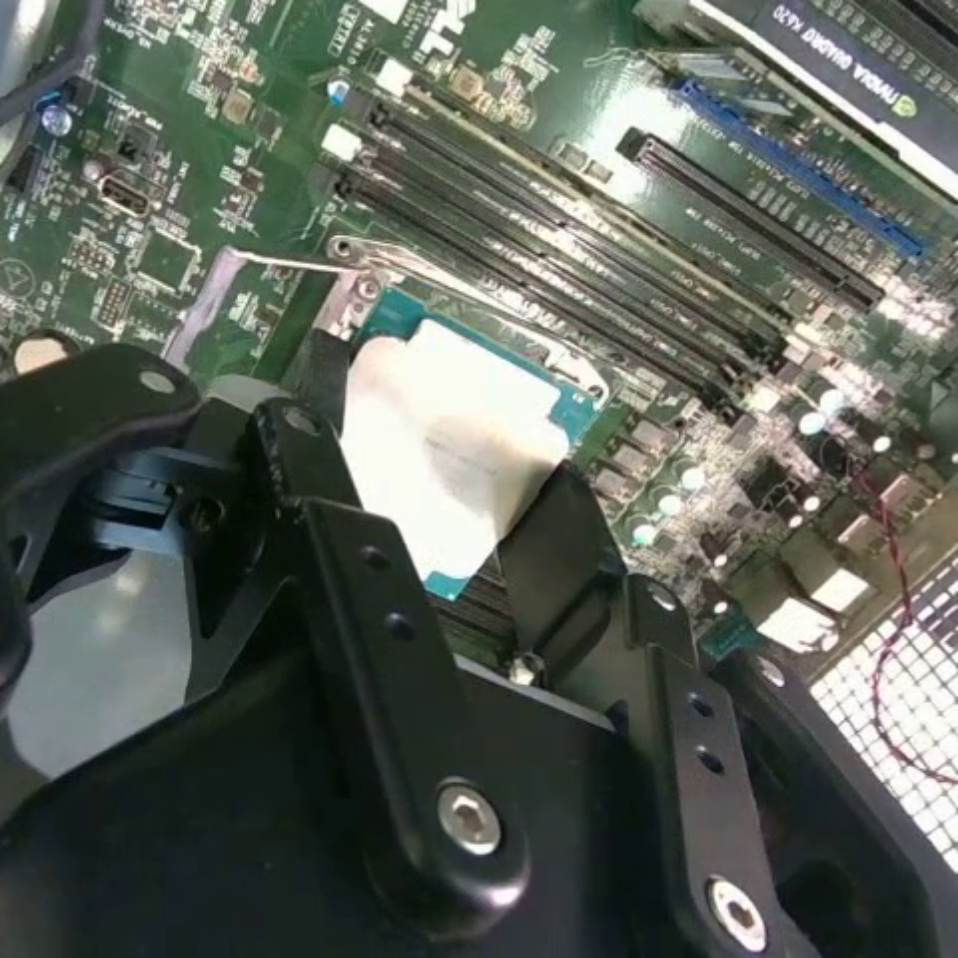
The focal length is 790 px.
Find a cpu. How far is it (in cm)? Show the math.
Pixel: (440, 450)
Edge pixels: (347, 374), (520, 509)
Size in the image = sqrt((520 - 347)^2 + (509 - 374)^2) = 219 px
Actual size: about 4.0 cm
Distance = focal length * actual size / size in the image = 790 * 4.0 / 219 = 14.4 cm
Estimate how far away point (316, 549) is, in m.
0.084
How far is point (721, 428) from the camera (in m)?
0.268
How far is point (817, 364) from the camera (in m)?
0.256
